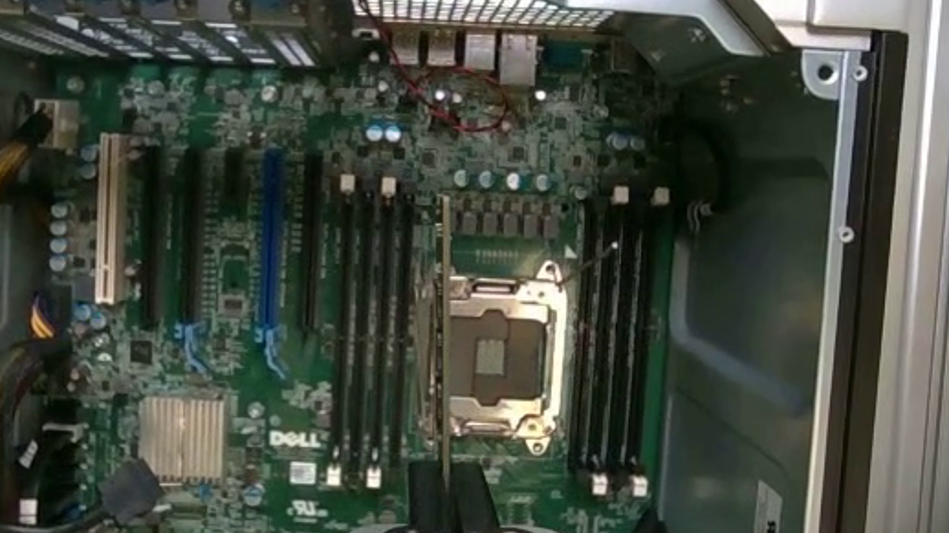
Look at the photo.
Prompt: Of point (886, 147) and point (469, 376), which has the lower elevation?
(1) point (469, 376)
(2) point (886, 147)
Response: (1) point (469, 376)

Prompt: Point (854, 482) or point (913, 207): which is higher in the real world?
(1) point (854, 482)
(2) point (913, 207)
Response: (1) point (854, 482)

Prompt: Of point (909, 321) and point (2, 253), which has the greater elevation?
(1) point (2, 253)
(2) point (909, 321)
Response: (1) point (2, 253)

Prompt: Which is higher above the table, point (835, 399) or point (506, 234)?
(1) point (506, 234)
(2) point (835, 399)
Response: (2) point (835, 399)

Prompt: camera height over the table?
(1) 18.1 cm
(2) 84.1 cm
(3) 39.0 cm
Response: (3) 39.0 cm

